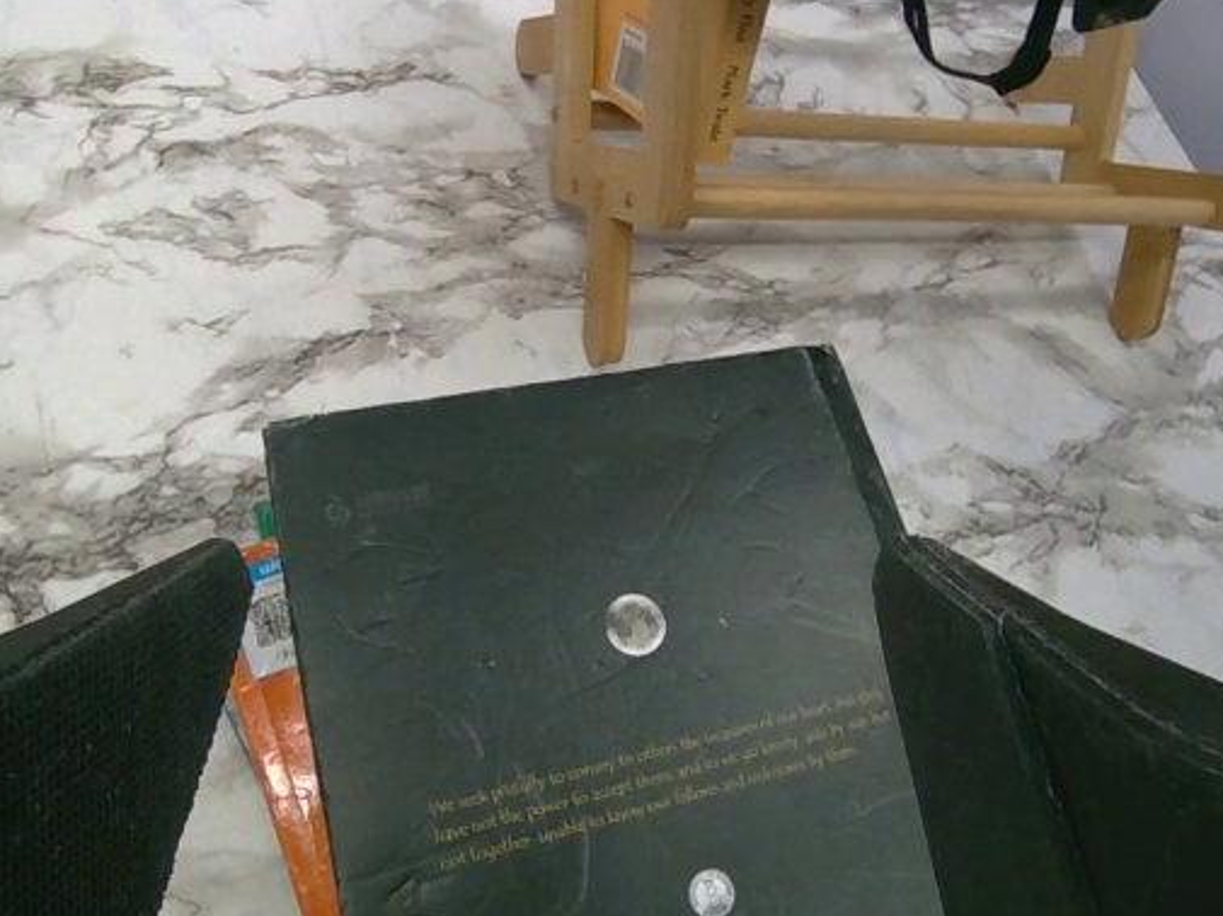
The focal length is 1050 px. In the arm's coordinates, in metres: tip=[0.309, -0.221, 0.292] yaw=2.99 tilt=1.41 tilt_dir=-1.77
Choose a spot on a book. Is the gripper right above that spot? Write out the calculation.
Book: pixel (582, 548)
Going straight down, the gripper lands at: (451, 720)
Error right in the picture ≈ 0.027 m
Error up in the picture ≈ 0.041 m
Picture right, in the arm's axes = (cos(yaw), sin(yaw)) = (cos(2.99), sin(2.99)) = (-0.989, 0.151)
Picture up, in the arm's axes = (-sin(yaw), cos(yaw)) = (-0.151, -0.989)
Move = error right × picture right + error up × picture up = 0.027 × (-0.989, 0.151) + 0.041 × (-0.151, -0.989) = (-0.033, -0.036) m
New position = tip + move = (0.309, -0.221) + (-0.033, -0.036) = (0.276, -0.257) m
Length of the move = √((-0.033)² + (-0.036)²) = 0.049 m
Lined up (within 0.02 m)? 0.049 ≥ 0.02, so no
